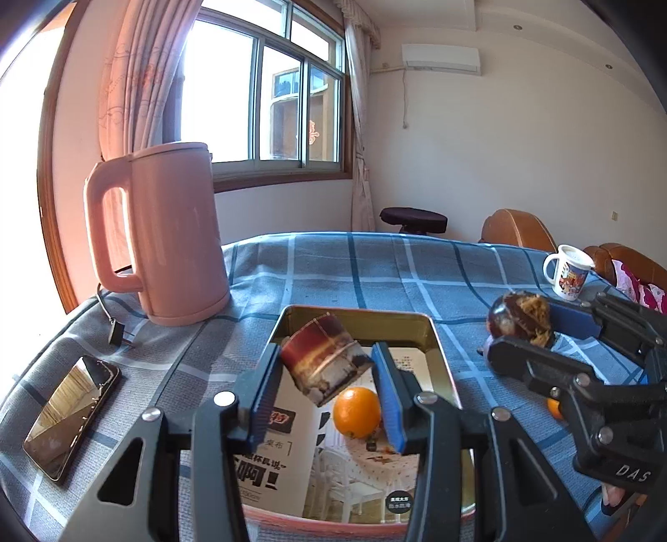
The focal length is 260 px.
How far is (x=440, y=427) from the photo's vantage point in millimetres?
62

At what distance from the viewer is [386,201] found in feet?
8.250

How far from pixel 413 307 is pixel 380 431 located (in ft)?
0.701

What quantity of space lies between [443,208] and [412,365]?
2449mm

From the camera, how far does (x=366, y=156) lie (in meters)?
2.414

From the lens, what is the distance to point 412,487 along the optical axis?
0.127m

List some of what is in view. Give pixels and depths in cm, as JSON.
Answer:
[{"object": "orange", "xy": [357, 412], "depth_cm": 16.1}, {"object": "metal tray", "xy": [433, 333], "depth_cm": 22.0}, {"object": "desk", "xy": [333, 267], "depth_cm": 41.5}, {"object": "plug", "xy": [119, 333], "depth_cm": 22.4}]

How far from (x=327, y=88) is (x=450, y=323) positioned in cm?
238.9

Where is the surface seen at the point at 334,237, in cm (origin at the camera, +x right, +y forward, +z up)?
(1.6, 45.3, 8.5)

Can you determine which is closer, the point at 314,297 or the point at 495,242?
the point at 314,297

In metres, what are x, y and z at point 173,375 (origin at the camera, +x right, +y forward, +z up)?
(-0.147, 0.203, -0.087)

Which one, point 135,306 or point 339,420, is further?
point 135,306

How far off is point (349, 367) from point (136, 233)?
293 millimetres

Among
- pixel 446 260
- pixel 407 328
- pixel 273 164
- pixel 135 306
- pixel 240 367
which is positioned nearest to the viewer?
pixel 240 367

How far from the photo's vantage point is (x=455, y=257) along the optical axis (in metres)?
0.441

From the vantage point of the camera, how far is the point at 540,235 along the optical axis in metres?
1.057

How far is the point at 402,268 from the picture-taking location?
425 millimetres

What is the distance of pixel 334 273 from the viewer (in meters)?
0.407
